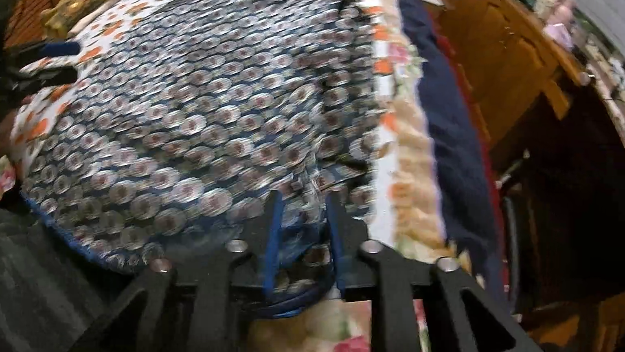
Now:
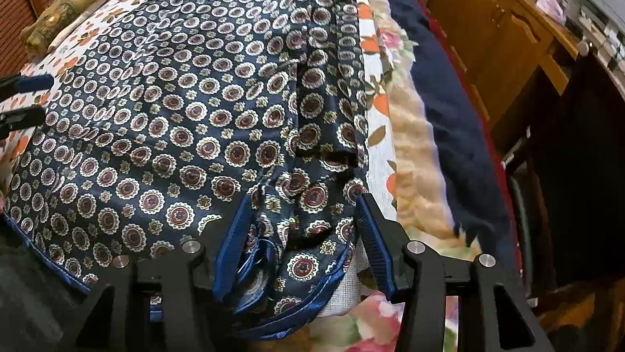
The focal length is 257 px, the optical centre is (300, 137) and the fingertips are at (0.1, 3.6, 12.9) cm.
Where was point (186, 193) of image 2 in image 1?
[217, 183]
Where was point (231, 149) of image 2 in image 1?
[259, 150]
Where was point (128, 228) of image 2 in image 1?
[161, 214]
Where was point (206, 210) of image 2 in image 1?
[236, 197]
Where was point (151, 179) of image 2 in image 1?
[184, 170]
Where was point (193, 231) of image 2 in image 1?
[224, 217]
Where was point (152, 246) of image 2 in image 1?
[184, 230]
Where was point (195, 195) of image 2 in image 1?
[226, 185]
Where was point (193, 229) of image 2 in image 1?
[224, 214]
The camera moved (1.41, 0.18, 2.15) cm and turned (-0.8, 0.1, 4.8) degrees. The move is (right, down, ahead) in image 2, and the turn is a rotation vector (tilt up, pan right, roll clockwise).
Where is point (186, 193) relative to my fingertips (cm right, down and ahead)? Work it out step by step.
In image 1: (217, 183)
Lens distortion: too large to triangulate
Estimated depth ≈ 13.3 cm
Right of the camera ≈ -6.4 cm
Down from the camera ≈ 3.2 cm
Offset = (right, down, depth) - fingertips = (-6.4, 3.2, 13.3) - (0.1, 3.6, 12.9) = (-6.5, -0.4, 0.4) cm
Would the fingertips close on that exact spot? no
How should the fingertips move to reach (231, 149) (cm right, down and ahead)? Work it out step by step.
In image 1: (259, 150)
Lens distortion: small
With the camera's turn undone = (259, 150) rotated by (0.8, -0.1, -4.8) degrees = (260, 150)
Disparity in x = 260 - 231 = 29 px
Pixels from centre = 260 - 300 = -40 px
Depth = (focal length · move right - pixels from centre · move ahead) / disparity = (257 · 1.41 - (-40) · 2.15) / 29 = (362.37 - (-86)) / 29 = 448.37 / 29 = 15.5 cm
Right of the camera = (x - centre x) · depth / focal length = (231 - 300) · 15.5 / 257 = -4.2 cm
Down from the camera = (y - centre y) · depth / focal length = (149 - 137) · 15.5 / 257 = 0.7 cm
Offset = (right, down, depth) - fingertips = (-4.2, 0.7, 15.5) - (0.1, 3.6, 12.9) = (-4.3, -2.9, 2.6) cm
Would the fingertips close on that exact spot? no
